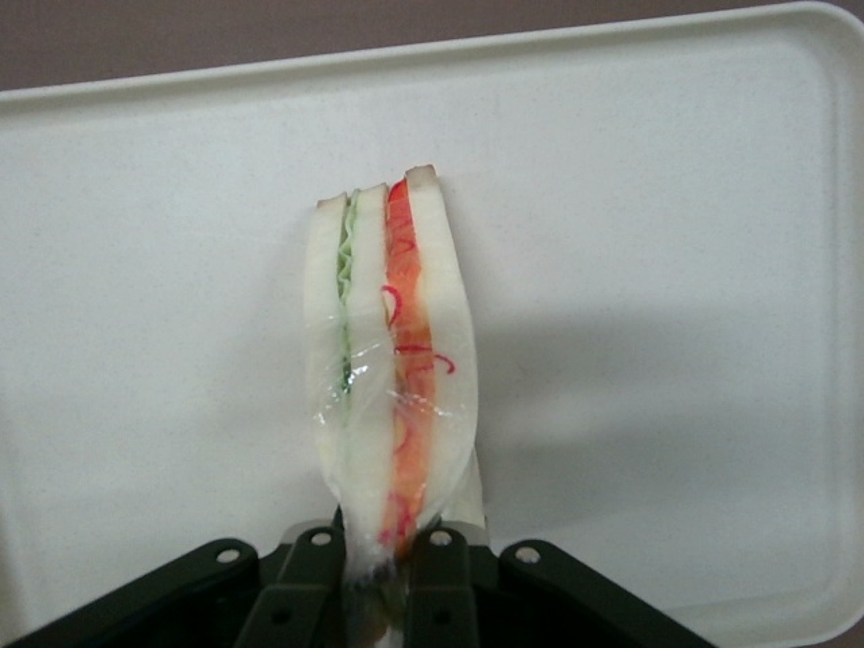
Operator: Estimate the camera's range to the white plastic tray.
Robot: 19.8 cm
